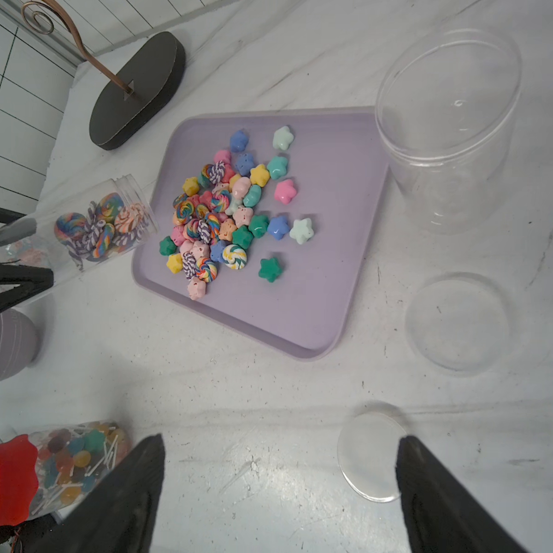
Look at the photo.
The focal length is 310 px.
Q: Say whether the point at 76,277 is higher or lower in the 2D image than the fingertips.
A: Higher
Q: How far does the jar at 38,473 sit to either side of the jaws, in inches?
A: Left: 9.0 in
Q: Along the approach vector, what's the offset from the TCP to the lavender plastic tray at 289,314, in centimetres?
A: 19.0 cm
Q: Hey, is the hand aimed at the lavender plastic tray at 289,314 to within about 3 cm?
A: No
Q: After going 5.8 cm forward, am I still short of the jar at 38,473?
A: Yes
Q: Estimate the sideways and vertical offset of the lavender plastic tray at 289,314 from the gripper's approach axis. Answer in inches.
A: Right: 0.3 in, then down: 3.0 in
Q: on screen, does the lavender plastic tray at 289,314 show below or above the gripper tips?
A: Above
